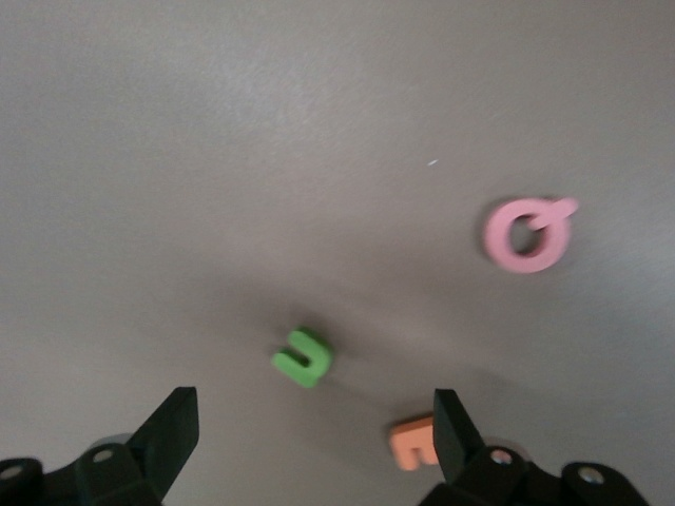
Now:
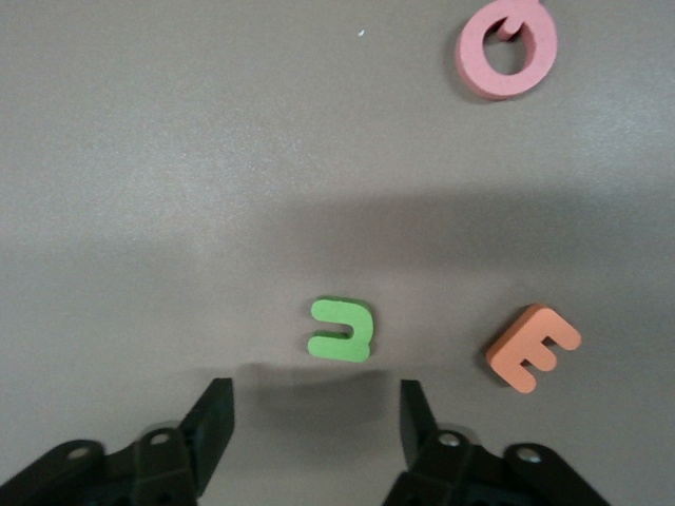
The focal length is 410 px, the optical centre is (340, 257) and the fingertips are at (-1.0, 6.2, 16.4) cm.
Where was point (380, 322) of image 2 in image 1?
[334, 366]
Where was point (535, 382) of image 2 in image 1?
[415, 466]
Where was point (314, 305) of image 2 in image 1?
[293, 332]
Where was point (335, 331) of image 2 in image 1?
[299, 356]
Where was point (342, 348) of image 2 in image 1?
[297, 371]
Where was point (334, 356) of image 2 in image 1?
[288, 374]
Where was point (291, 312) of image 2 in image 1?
[274, 326]
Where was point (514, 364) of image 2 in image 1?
[407, 447]
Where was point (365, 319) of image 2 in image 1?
[323, 361]
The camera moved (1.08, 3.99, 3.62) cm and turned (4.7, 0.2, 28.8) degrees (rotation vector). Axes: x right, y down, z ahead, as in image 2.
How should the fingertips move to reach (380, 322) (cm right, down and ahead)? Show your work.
Same point in image 1: (334, 366)
Lens distortion: small
With the camera's turn undone = (334, 366) rotated by (-4.7, -0.2, -28.8) degrees = (395, 391)
Parallax in y = 391 - 322 = 69 px
Pixels from centre = 391 - 257 = 134 px
Depth = (focal length × move down - pixels from centre × move ahead) / parallax = (410 × 3.99 - 134 × 3.62) / 69 = (1635.9 - 485.08) / 69 = 1150.82 / 69 = 16.7 cm
Right of the camera = (x - centre x) × depth / focal length = (380 - 340) × 16.7 / 410 = 1.6 cm
Down from the camera = (y - centre y) × depth / focal length = (322 - 257) × 16.7 / 410 = 2.6 cm
Offset = (right, down, depth) - fingertips = (1.6, 2.6, 16.7) - (-1.0, 6.2, 16.4) = (2.6, -3.6, 0.3) cm
Is that point where the fingertips would close? no
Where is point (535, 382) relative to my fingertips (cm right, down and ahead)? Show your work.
Same point in image 1: (415, 466)
Lens distortion: small
With the camera's turn undone = (415, 466) rotated by (-4.7, -0.2, -28.8) degrees = (520, 443)
Parallax in y = 443 - 382 = 61 px
Pixels from centre = 443 - 257 = 186 px
Depth = (focal length × move down - pixels from centre × move ahead) / parallax = (410 × 3.99 - 186 × 3.62) / 61 = (1635.9 - 673.32) / 61 = 962.58 / 61 = 15.8 cm
Right of the camera = (x - centre x) × depth / focal length = (535 - 340) × 15.8 / 410 = 7.5 cm
Down from the camera = (y - centre y) × depth / focal length = (382 - 257) × 15.8 / 410 = 4.8 cm
Offset = (right, down, depth) - fingertips = (7.5, 4.8, 15.8) - (-1.0, 6.2, 16.4) = (8.5, -1.4, -0.6) cm
Is that point where the fingertips would close? no
